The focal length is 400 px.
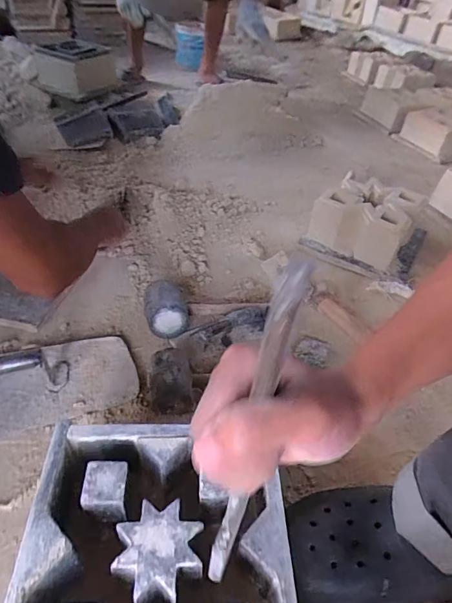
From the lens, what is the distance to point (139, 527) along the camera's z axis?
356 mm

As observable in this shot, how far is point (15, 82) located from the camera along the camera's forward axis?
1372 millimetres

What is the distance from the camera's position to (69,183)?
0.960 metres

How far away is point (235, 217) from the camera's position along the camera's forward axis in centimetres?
101.3

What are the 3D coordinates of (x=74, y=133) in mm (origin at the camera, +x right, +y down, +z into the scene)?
(-452, -500, 1205)

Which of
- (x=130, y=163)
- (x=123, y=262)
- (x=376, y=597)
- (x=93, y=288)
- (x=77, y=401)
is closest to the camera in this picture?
(x=376, y=597)

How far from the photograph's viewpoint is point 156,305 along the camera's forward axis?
0.659 metres

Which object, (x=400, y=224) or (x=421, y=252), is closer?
(x=400, y=224)

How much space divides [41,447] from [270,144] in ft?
3.839

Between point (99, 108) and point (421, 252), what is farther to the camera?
point (99, 108)

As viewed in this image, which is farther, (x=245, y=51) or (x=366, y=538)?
(x=245, y=51)

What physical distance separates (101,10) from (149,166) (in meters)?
1.097

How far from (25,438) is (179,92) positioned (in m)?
1.554

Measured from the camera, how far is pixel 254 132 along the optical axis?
53.60 inches

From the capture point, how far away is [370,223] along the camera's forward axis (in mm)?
868

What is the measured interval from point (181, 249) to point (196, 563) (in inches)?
24.84

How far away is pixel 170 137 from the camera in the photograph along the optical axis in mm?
1255

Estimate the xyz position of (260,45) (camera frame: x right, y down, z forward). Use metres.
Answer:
(0.187, -1.388, 2.191)

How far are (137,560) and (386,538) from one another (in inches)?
9.71

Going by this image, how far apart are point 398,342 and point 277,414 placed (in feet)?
0.430

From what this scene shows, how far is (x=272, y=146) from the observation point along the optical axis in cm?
135.8

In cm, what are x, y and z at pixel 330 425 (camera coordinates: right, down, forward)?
(4.8, 5.7, 18.6)

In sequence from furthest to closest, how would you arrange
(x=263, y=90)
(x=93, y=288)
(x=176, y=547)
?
(x=263, y=90)
(x=93, y=288)
(x=176, y=547)
